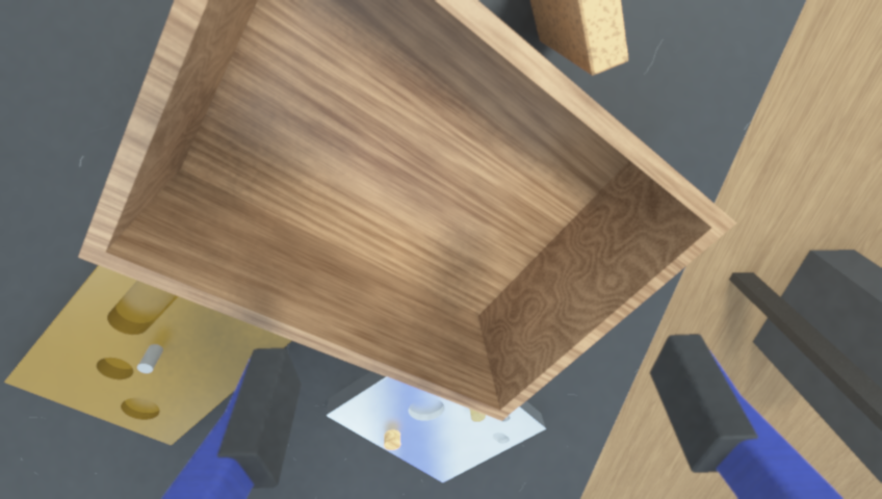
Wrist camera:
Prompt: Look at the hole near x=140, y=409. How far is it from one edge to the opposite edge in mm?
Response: 25

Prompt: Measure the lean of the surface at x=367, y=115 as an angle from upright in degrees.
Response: 90

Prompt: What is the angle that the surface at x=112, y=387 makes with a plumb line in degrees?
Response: 90

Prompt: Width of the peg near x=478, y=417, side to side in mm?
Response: 11

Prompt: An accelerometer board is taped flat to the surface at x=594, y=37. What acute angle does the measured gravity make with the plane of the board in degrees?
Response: 89

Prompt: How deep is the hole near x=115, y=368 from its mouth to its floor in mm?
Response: 9

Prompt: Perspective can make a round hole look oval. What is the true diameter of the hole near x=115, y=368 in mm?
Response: 22

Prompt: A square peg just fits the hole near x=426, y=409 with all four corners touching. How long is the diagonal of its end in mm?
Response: 28

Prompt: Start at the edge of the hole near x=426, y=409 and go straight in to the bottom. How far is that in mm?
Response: 6

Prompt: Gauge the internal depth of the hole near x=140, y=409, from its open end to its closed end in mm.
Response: 6

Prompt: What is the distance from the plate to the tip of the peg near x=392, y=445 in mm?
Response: 9

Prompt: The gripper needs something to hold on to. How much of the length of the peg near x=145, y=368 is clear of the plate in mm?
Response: 16

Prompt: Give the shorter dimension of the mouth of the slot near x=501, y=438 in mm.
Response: 10

